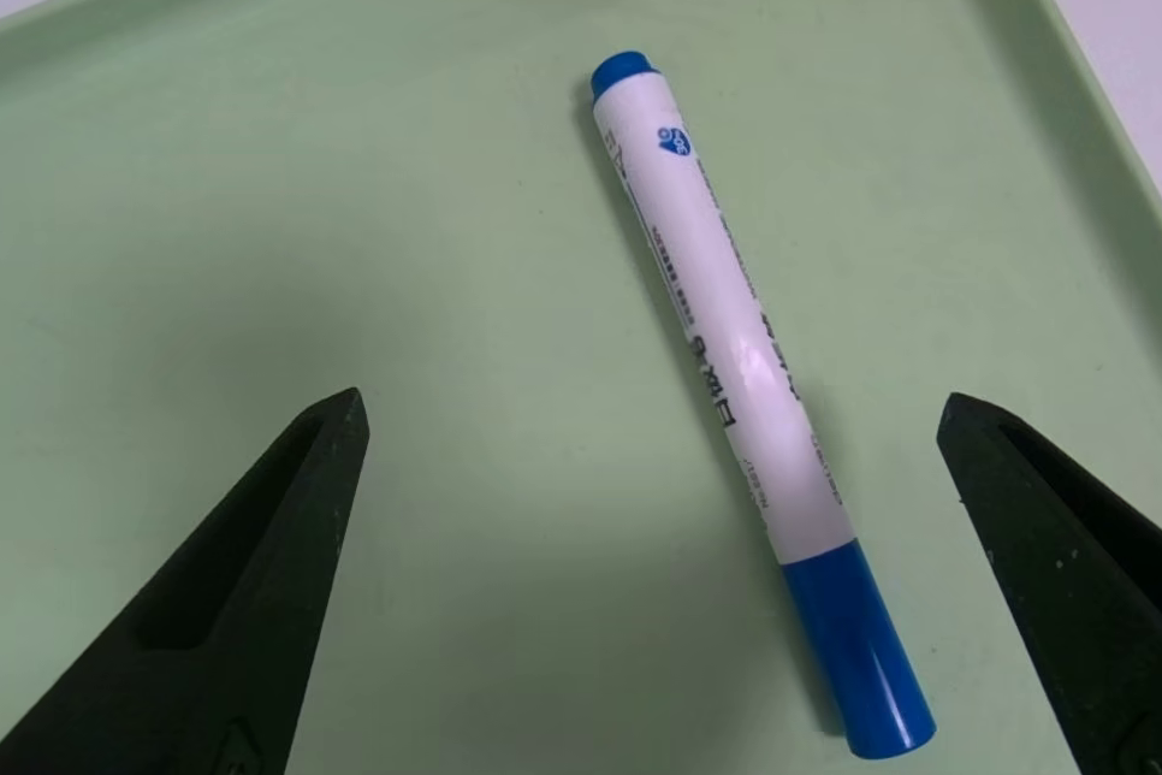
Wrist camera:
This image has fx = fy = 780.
> Does the blue cap surpass 3 centimeters in width?
No
> What is the longest measurement of the blue cap? I need it in centimeters. Just the number.
3.8
